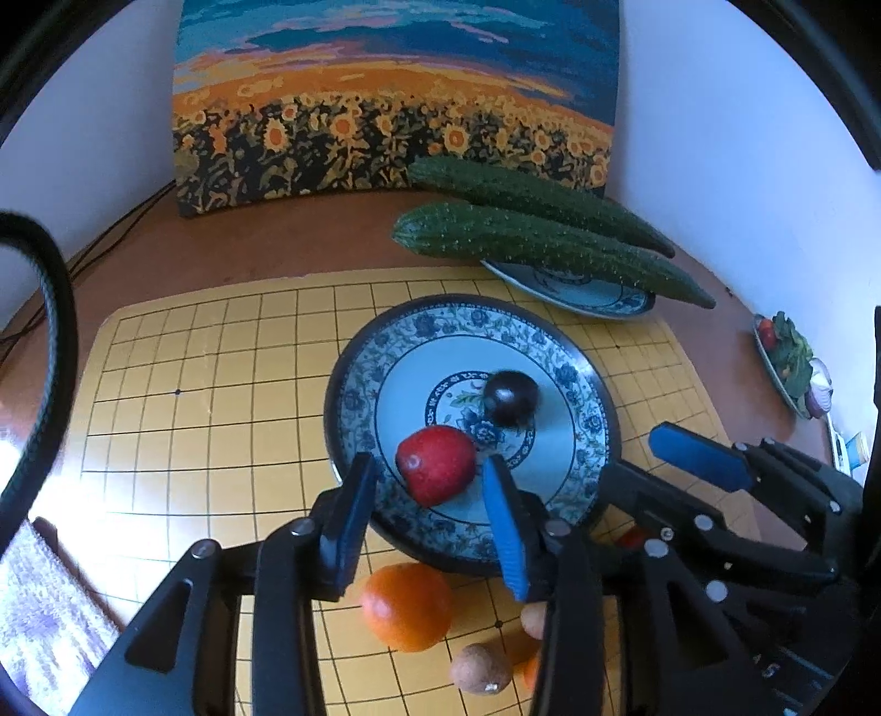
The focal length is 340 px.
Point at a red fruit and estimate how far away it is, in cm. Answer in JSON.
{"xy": [435, 461], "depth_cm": 12.2}
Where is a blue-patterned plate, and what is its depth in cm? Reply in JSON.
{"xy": [601, 299], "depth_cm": 23.1}
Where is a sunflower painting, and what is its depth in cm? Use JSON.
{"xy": [295, 98], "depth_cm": 20.9}
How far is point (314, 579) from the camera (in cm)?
6.7
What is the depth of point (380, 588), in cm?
9.6
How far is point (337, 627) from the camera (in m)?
0.106
